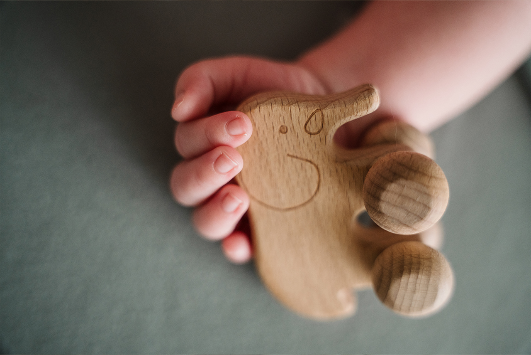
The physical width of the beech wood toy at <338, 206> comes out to 8.2cm.
